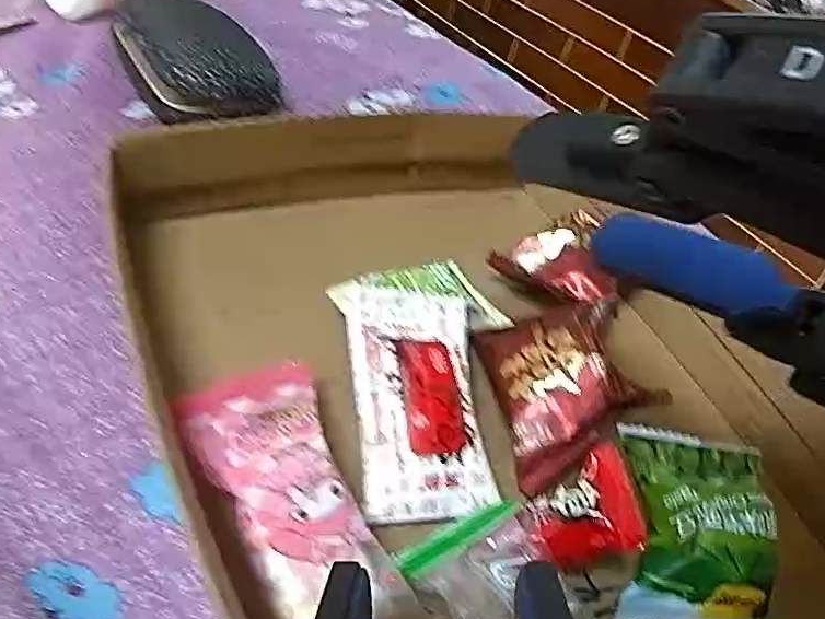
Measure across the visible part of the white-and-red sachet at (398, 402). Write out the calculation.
Actual span ≈ 3.3 cm
Edges: (357, 409), (472, 392)
Span in the image = √((472 − 357)² + (409 − 392)²) = 116 px
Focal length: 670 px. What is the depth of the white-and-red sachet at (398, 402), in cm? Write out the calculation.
Distance from the camera = focal length × actual span / span in the image = 670 × 3.3 / 116 = 19.1 cm
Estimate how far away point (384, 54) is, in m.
0.382
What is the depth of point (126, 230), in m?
0.217
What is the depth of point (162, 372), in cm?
19.3
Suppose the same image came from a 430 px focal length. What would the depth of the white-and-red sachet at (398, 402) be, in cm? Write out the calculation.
Distance from the camera = focal length × actual span / span in the image = 430 × 3.3 / 116 = 12.2 cm
